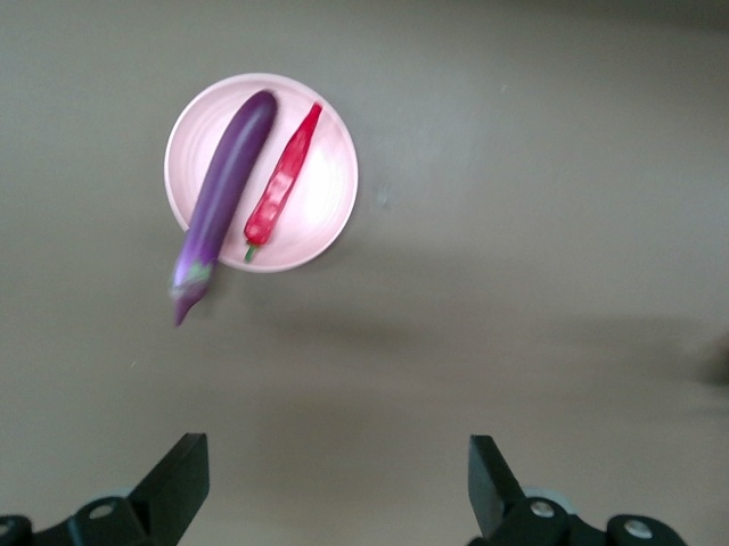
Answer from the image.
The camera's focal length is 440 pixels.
If this photo were turned upside down, which would then appear higher in it: the purple eggplant or the red chili pepper seen at <259, 226>?
the red chili pepper
Should a centred tool travel away from or towards the left side of the frame to grab the purple eggplant?
towards
